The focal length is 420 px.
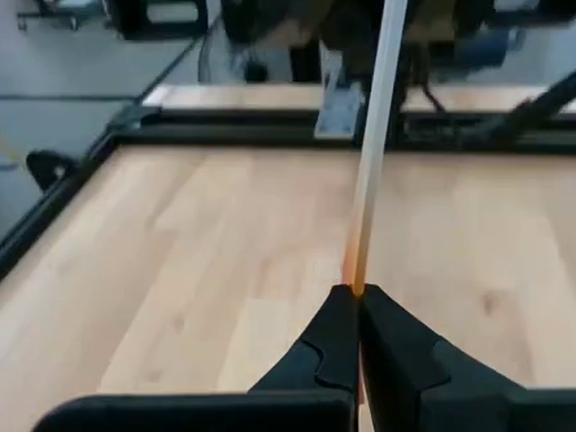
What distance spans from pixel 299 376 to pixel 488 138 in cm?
49.2

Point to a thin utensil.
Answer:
[376, 143]

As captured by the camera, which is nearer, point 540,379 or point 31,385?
point 540,379

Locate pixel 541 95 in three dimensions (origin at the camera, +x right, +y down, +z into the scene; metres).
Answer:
(0.280, -0.133, 0.448)

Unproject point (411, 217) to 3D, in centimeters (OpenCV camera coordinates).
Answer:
(12.9, 0.2, 43.0)

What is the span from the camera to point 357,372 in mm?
66

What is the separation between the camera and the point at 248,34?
16.1 centimetres

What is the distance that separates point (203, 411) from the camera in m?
0.036

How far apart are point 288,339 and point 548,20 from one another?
10.77 inches

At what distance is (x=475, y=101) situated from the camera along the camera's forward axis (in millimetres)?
569

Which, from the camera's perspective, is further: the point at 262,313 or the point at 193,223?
the point at 193,223

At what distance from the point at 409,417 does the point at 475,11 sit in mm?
167

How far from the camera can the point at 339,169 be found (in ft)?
1.654

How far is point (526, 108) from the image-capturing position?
1.497 ft

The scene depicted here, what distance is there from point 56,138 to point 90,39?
1.606 meters

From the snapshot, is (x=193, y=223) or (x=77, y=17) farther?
(x=77, y=17)

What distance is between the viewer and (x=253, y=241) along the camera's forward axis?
1.414ft

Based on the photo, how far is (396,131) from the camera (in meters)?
0.514
